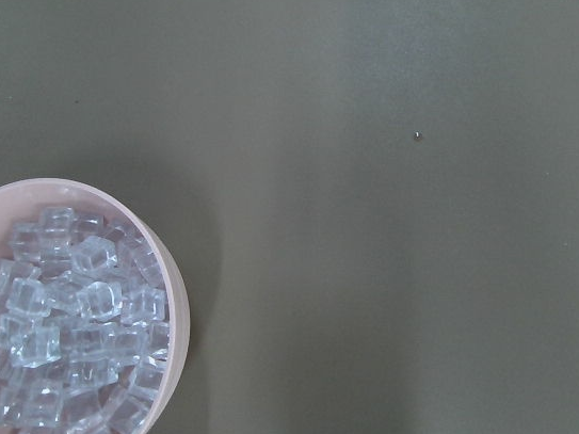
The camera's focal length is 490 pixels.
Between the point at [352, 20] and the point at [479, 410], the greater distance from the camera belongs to the point at [352, 20].
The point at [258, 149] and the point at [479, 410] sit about 10.1 inches from each other.
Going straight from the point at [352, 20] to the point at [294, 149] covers 4.7 inches.
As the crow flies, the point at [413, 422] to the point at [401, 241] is 5.1 inches.
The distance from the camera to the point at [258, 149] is 16.1 inches.
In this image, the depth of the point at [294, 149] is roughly 15.9 inches.
